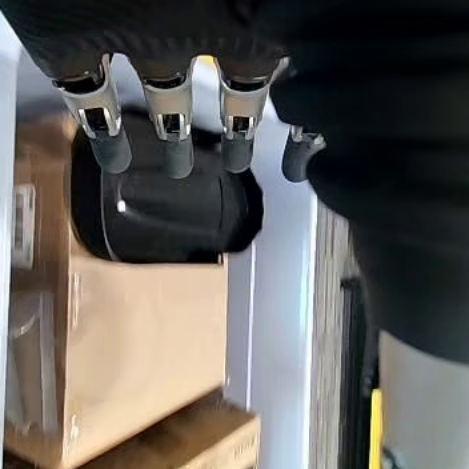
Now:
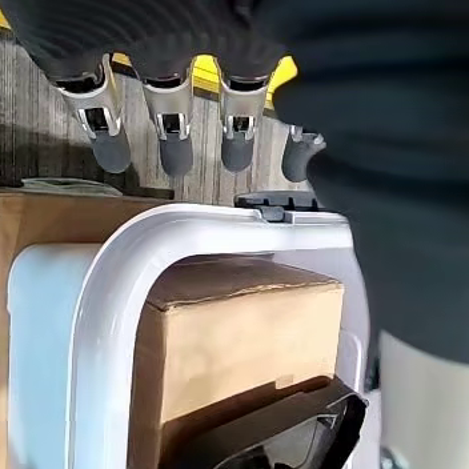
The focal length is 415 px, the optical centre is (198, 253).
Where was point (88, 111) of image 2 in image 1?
on the gripper
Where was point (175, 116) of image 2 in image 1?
on the gripper
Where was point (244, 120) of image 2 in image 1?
on the gripper
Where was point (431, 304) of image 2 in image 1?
on the gripper
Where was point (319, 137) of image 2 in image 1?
on the gripper
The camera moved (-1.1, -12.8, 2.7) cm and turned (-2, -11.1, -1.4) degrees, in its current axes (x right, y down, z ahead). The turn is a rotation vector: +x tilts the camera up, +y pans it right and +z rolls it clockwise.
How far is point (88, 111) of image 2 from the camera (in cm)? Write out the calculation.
In image 1: it moves with the camera, so can't triangulate
Depth ≈ 13.7 cm
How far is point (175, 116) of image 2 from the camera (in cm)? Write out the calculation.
In image 1: it moves with the camera, so can't triangulate
Depth ≈ 16.1 cm
